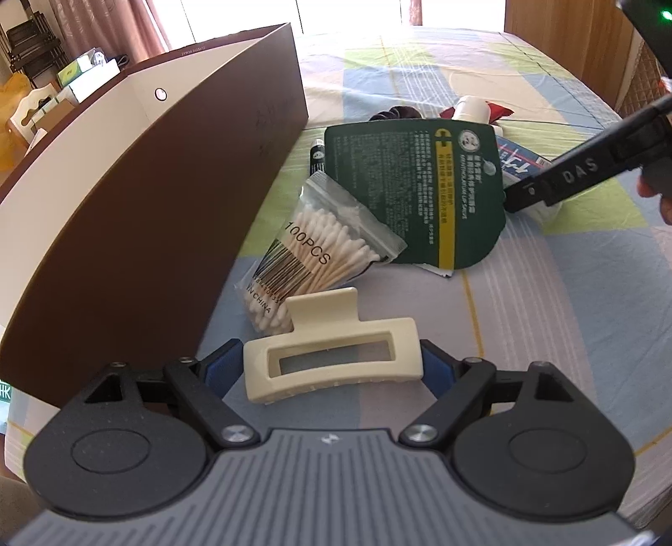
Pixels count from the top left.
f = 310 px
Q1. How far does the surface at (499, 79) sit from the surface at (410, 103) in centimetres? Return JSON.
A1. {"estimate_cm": 18.9}

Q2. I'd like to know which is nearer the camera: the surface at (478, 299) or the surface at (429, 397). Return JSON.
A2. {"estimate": "surface at (429, 397)"}

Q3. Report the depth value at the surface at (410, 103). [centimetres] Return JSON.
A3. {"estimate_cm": 32.4}

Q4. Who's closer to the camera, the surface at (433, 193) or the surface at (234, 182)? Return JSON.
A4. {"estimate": "surface at (433, 193)"}

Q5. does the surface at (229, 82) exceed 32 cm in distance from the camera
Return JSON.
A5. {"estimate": false}

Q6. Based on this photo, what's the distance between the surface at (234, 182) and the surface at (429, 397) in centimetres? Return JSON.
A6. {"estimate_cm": 18.4}

